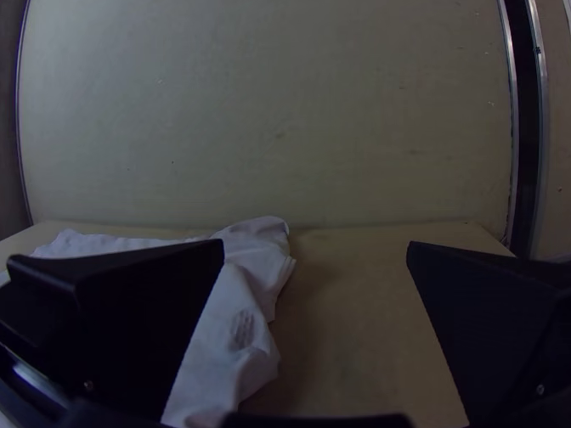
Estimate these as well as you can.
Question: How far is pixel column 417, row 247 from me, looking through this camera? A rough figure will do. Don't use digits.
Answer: ten centimetres

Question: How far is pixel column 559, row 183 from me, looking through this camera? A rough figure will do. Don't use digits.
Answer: forty-four centimetres

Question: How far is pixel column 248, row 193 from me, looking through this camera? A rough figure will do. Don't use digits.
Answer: sixty centimetres

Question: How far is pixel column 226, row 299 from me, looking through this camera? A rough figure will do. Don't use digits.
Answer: twenty-nine centimetres

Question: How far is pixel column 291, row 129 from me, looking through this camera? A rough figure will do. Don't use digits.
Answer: fifty-four centimetres

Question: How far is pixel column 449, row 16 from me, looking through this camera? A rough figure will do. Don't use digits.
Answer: forty-one centimetres

